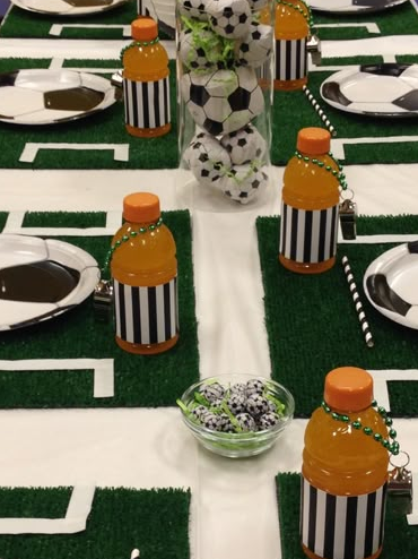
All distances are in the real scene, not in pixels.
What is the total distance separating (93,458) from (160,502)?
11 centimetres

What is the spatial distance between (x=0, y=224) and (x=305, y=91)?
75 cm

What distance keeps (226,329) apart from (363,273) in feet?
0.77

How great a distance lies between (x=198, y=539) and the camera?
115cm

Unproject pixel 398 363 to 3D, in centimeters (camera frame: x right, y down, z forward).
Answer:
(23, 10, 142)

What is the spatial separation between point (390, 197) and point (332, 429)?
0.87 m

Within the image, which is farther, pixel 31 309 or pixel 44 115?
pixel 44 115

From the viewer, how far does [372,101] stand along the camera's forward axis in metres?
2.18

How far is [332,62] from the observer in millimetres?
2379

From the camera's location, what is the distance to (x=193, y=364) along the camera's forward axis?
1.43 metres

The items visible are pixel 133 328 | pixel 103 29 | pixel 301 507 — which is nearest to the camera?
pixel 301 507

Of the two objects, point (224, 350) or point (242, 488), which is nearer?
point (242, 488)

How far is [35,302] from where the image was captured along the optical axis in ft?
5.03

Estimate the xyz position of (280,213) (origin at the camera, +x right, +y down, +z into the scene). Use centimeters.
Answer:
(11, -10, 173)

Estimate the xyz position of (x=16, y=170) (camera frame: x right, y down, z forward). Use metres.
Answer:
(-0.33, -0.18, 1.97)

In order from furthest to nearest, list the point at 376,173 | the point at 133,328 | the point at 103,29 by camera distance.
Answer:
the point at 103,29 > the point at 376,173 > the point at 133,328

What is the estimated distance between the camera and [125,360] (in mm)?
1437

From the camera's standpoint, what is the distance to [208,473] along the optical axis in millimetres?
1248

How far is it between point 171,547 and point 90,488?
13cm

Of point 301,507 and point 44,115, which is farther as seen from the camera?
point 44,115

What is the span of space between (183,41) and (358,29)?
950 mm

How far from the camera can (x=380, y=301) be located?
151 cm

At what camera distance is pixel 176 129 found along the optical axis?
2120 mm
